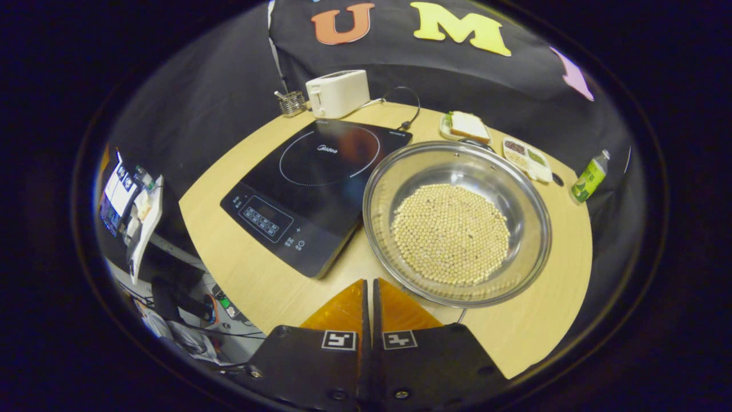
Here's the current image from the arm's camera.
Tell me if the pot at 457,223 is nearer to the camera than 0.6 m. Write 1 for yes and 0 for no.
1
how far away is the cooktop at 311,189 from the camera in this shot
I'd estimate 0.272 m.
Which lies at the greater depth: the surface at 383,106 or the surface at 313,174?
The surface at 383,106, I'd say.
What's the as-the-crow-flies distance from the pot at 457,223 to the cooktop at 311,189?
Best guess: 0.233 m.
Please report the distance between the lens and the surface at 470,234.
That's 0.248 m.
